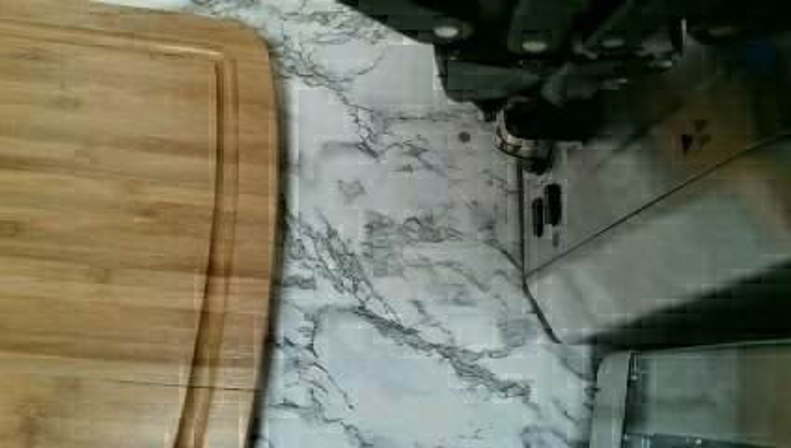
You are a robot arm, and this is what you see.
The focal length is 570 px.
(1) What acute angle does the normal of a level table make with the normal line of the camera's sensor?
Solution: 18 degrees
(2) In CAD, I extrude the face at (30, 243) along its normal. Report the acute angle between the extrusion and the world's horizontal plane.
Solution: 90 degrees
